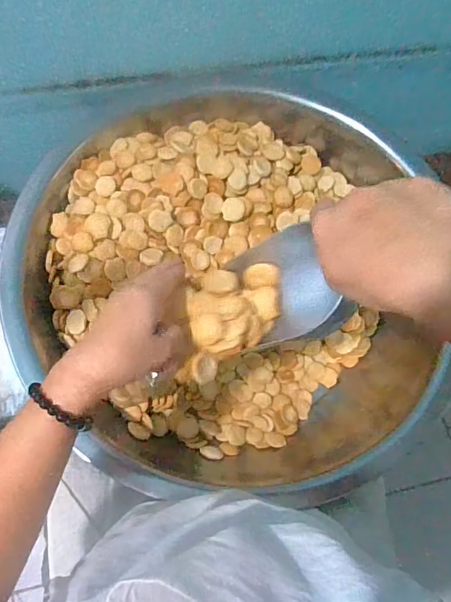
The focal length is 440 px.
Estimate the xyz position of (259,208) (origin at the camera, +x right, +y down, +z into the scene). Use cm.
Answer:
(4.9, -14.1, 70.5)

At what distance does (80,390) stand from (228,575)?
15.7 centimetres

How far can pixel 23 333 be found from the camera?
1.840 ft

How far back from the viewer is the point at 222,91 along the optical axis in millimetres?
766

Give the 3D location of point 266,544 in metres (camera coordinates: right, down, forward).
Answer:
(0.027, 0.164, 0.285)

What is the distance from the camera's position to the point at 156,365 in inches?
13.83

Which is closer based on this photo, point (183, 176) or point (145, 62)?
point (183, 176)

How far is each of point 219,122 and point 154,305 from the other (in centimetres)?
52.3

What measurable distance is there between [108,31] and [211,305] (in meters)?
0.559

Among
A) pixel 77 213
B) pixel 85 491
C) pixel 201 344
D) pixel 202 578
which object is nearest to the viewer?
pixel 202 578

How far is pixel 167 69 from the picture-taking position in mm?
748

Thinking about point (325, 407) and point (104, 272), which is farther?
point (325, 407)

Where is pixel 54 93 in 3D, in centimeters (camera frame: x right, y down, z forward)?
(-29.4, -35.1, 76.0)

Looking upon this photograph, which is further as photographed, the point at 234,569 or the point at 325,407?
the point at 325,407

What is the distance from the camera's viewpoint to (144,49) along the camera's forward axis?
0.735m

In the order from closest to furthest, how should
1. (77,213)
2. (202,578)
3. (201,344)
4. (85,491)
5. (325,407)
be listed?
1. (202,578)
2. (201,344)
3. (85,491)
4. (77,213)
5. (325,407)

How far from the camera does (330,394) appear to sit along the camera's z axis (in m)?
0.734

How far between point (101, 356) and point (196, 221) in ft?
1.326

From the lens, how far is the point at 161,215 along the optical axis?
2.185ft

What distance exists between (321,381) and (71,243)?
45.5 centimetres

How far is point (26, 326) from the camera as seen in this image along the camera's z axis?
569 millimetres

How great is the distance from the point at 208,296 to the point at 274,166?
373mm

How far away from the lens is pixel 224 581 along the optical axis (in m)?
0.237
